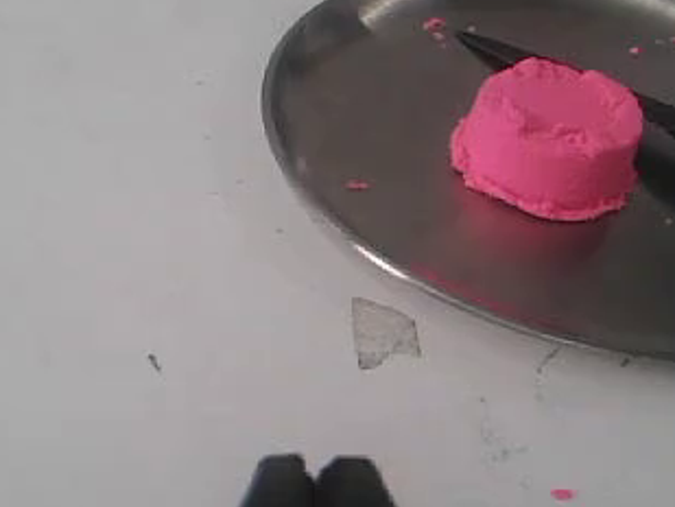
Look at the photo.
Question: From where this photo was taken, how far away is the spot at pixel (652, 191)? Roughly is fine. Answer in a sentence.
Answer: In camera coordinates, the spot at pixel (652, 191) has a depth of 402 millimetres.

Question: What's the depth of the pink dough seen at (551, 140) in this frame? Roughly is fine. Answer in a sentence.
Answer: From the look of it, the pink dough seen at (551, 140) is 366 millimetres from the camera.

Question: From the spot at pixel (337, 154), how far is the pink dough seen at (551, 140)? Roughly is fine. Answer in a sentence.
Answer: The Euclidean distance from the spot at pixel (337, 154) to the pink dough seen at (551, 140) measures 79 millimetres.

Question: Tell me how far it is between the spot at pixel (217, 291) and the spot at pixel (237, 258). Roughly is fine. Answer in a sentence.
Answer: The Euclidean distance from the spot at pixel (217, 291) to the spot at pixel (237, 258) measures 18 millimetres.

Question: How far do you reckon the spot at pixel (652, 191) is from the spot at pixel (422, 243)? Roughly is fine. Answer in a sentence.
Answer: The estimated distance from the spot at pixel (422, 243) to the spot at pixel (652, 191) is 98 millimetres.

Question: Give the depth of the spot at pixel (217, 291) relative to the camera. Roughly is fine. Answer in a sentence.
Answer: The estimated depth of the spot at pixel (217, 291) from the camera is 335 millimetres.

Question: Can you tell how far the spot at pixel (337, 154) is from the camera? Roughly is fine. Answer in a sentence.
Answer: The estimated depth of the spot at pixel (337, 154) from the camera is 398 millimetres.

